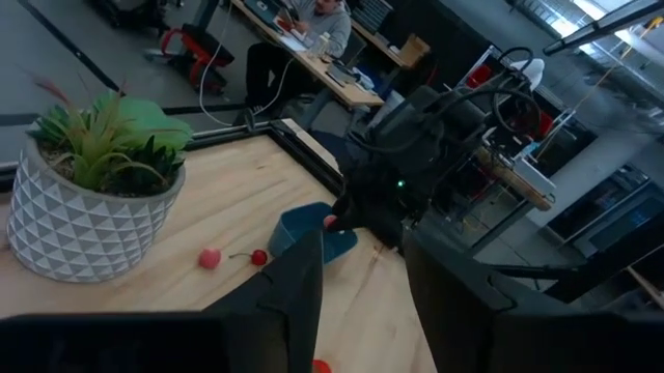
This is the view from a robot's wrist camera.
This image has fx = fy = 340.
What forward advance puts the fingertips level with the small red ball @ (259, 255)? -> Close to 13.5 in.
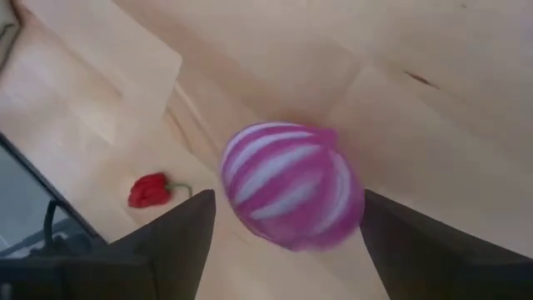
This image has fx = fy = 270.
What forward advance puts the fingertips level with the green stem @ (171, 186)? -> Close to 2.4 in.
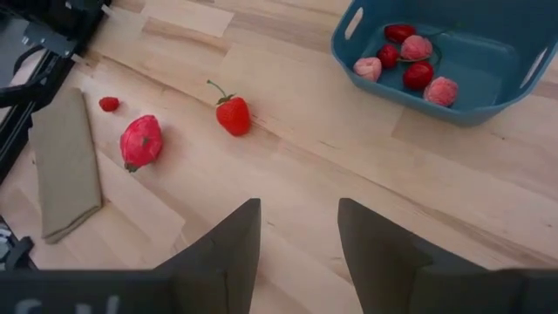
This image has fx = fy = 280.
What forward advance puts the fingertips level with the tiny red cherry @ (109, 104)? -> Close to 13.5 in.
